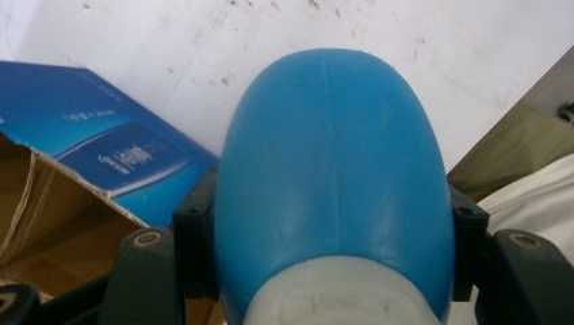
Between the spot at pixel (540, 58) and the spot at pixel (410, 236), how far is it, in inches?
The distance is about 13.6 inches.
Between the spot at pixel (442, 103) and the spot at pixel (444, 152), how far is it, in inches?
The distance is about 2.1 inches.
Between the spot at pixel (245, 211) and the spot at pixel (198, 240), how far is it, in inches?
The distance is about 0.6 inches.
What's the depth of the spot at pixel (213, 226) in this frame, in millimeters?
That's 78 millimeters.
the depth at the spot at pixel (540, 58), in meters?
The camera is 0.295 meters from the spot at pixel (540, 58).
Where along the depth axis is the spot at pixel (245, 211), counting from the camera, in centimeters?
That's 7.1 centimeters.
